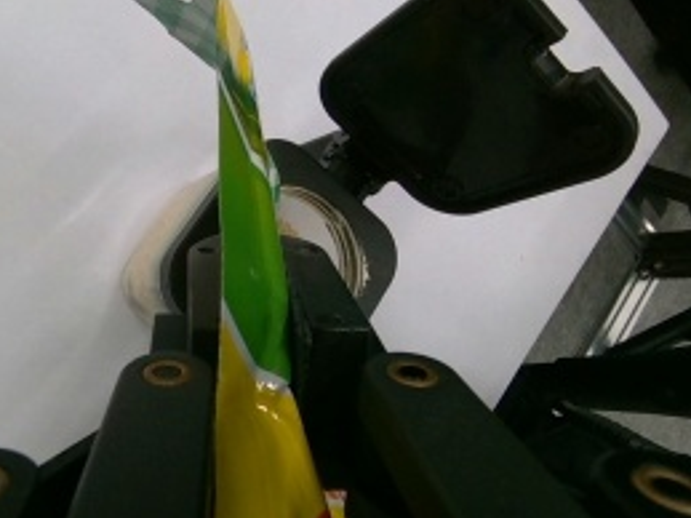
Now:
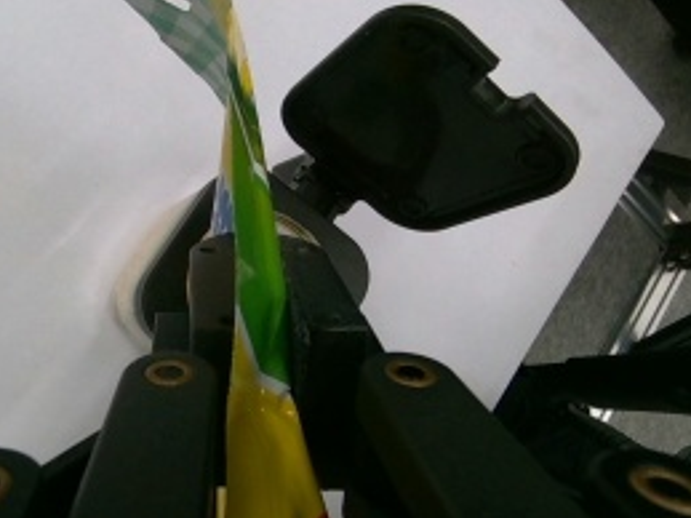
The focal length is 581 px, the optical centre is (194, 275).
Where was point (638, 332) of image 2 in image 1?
[612, 338]
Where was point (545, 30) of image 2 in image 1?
hidden
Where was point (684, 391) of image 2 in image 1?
[672, 392]
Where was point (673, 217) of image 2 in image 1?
[649, 227]
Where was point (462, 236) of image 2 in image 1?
[473, 228]
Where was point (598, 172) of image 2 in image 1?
hidden
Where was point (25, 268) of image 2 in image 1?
[35, 242]
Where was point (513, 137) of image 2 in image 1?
[569, 114]
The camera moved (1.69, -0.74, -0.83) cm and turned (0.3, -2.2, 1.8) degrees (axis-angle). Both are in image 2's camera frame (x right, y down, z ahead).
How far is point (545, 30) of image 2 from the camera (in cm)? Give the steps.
Same point in image 1: hidden, so can't triangulate
Depth ~ 35.4 cm
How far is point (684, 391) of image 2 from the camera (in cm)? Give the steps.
Same point in image 1: (672, 392)
Lens distortion: small
Without the rotation = (672, 392) rotated by (-0.3, 2.2, -1.8) degrees = (715, 383)
Shift in x = 715 - 684 = 31 px
Pixels from centre = 715 - 194 = 521 px
Depth = (focal length * move right - pixels from centre * move ahead) / shift = (581 * 1.69 - 521 * (-0.83)) / 31 = (981.89 - (-432.43)) / 31 = 1414.32 / 31 = 45.6 cm
